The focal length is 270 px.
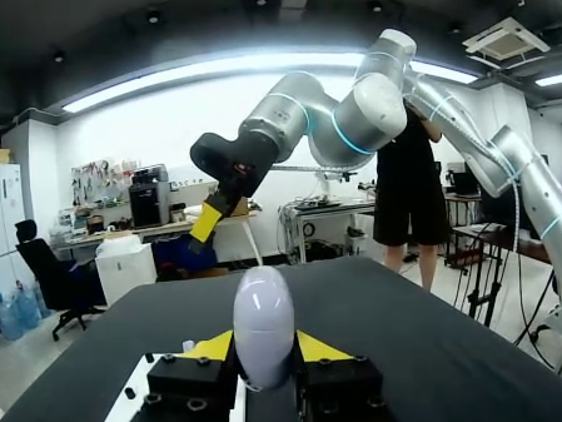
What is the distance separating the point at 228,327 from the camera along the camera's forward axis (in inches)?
16.12

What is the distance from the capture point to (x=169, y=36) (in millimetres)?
2487

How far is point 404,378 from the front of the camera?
0.768 feet

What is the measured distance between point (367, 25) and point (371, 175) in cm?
202.1

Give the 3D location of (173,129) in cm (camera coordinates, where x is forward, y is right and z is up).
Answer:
(299.4, -132.0, 103.7)

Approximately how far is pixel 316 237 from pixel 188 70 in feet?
8.070

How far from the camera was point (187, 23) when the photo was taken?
8.087 feet

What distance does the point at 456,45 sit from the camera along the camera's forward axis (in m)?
2.731

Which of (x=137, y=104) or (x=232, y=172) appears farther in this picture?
(x=137, y=104)

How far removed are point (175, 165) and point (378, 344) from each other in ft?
10.265

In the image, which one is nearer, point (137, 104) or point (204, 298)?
point (204, 298)

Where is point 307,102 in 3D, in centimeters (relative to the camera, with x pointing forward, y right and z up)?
(42.0, 4.5, 18.5)

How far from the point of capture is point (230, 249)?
9.990ft

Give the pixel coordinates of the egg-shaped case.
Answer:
[263, 322]

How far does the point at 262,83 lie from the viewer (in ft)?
10.064

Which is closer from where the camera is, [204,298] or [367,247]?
[204,298]

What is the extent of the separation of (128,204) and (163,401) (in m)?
3.445

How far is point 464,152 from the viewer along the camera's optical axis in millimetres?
518
